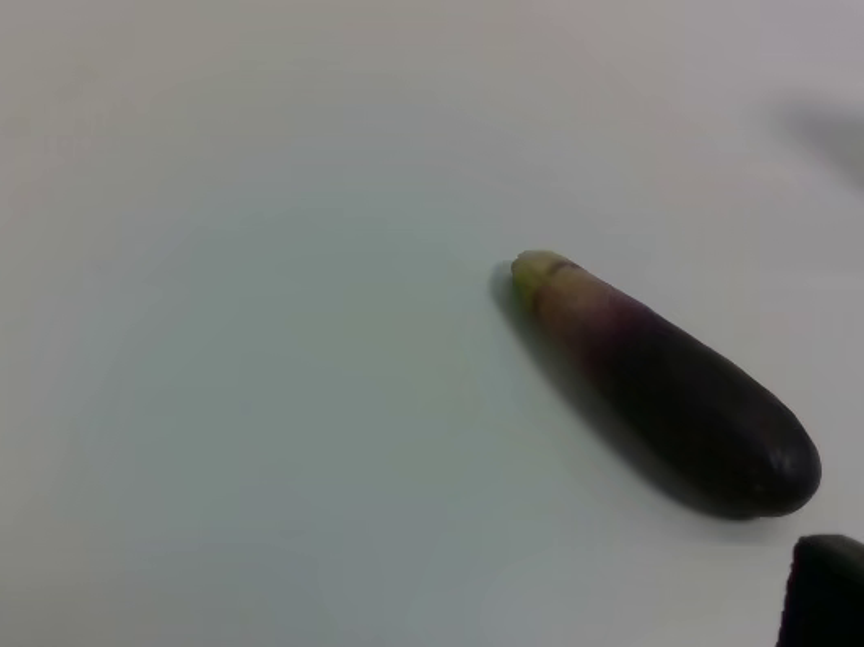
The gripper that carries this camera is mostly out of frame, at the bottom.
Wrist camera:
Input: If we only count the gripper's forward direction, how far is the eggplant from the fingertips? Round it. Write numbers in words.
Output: ten inches
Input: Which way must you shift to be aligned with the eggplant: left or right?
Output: right
